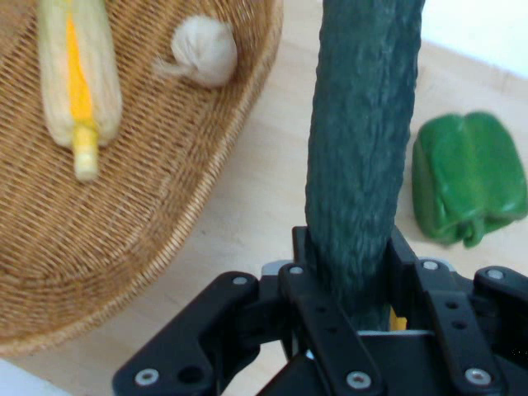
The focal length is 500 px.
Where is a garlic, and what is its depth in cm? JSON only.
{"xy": [202, 44], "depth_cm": 35.8}
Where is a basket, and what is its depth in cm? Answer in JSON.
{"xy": [83, 247], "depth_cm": 37.0}
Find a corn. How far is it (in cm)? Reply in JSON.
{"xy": [79, 78], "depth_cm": 34.6}
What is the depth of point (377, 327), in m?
0.17
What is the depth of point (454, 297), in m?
0.12
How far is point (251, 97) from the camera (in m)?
0.32
